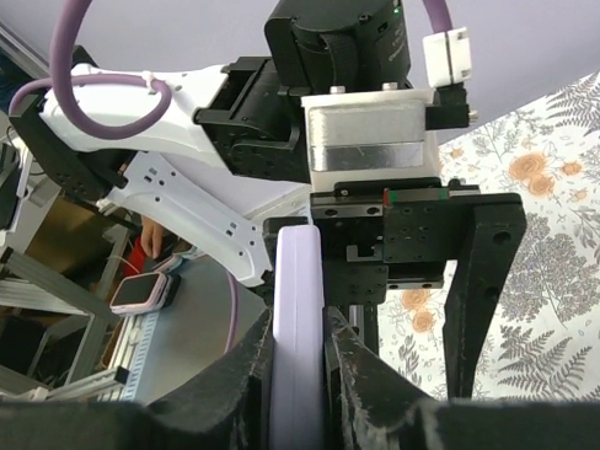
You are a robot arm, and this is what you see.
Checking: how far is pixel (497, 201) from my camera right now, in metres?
~0.213 m
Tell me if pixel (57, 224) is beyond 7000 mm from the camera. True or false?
False
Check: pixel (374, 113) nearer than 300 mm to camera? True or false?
True
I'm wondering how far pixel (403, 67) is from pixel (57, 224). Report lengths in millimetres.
~3429 mm
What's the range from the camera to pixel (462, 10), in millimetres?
~659 mm
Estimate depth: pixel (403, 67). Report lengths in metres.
~0.254 m
